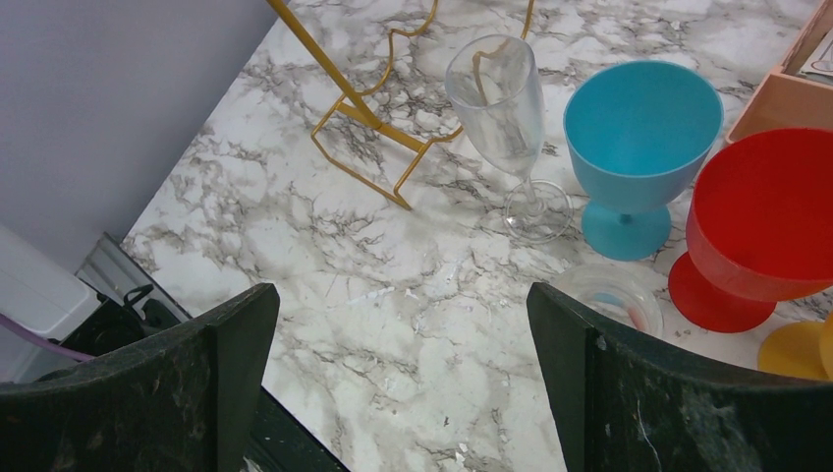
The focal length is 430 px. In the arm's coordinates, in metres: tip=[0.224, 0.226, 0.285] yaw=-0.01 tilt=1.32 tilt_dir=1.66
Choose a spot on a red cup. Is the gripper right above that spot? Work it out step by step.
Red cup: at (745, 236)
Where the gripper would land: (526, 377)
Offset right in the image ≈ 0.164 m
Offset up in the image ≈ 0.071 m
Image right, in the arm's axes = (cos(yaw), sin(yaw)) = (cos(-0.01), sin(-0.01)) = (1.000, -0.010)
Image up, in the arm's axes = (-sin(yaw), cos(yaw)) = (0.010, 1.000)
Move = offset right × image right + offset up × image up = 0.164 × (1.000, -0.010) + 0.071 × (0.010, 1.000) = (0.165, 0.069) m
Goal = tip + move = (0.224, 0.226) + (0.165, 0.069) = (0.389, 0.295) m
Distance to move = √(0.165² + 0.069²) = 0.179 m
Lined up (within 0.02 m)? 0.179 ≥ 0.02, so no
